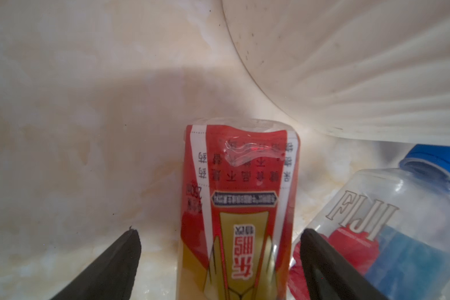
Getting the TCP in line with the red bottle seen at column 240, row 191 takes 0.010 meters to the right and 0.032 meters up.
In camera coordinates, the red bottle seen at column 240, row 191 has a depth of 0.079 meters.
